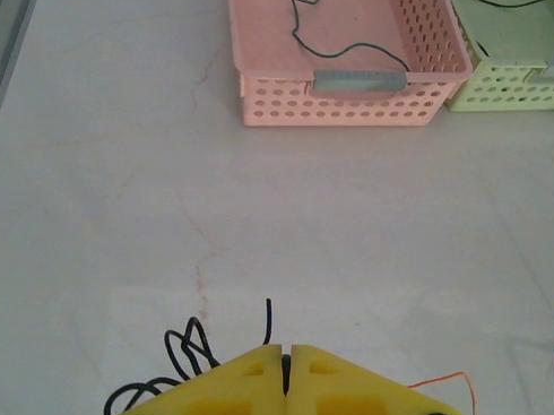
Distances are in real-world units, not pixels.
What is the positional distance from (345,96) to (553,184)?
0.756ft

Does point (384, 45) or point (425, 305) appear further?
point (384, 45)

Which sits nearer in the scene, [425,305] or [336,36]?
[425,305]

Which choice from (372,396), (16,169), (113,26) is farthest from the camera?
(113,26)

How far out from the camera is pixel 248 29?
19.30 inches

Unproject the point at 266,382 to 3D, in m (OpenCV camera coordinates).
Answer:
(-0.002, 0.029, 0.075)

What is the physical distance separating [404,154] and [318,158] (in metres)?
0.09

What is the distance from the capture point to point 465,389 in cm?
33.7

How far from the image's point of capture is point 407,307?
1.193 feet

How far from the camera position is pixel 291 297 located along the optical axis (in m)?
0.36

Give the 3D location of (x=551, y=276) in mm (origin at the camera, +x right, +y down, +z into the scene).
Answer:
(242, 61, 388)

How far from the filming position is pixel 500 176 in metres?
0.43

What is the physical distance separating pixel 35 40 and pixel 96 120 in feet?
0.42

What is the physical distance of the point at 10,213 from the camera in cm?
37.1

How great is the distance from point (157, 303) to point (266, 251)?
0.10 meters

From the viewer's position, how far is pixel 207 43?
1.581 ft

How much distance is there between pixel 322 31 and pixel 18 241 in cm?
37.4

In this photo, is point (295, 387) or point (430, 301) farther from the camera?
point (430, 301)

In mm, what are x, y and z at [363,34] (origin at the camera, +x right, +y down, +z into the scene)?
(99, -198, 504)

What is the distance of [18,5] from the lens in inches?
19.66

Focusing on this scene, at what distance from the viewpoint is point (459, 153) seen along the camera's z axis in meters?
0.44

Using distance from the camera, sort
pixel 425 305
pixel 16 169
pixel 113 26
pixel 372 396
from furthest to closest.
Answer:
pixel 113 26, pixel 16 169, pixel 425 305, pixel 372 396

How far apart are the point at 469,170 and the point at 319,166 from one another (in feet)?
0.49
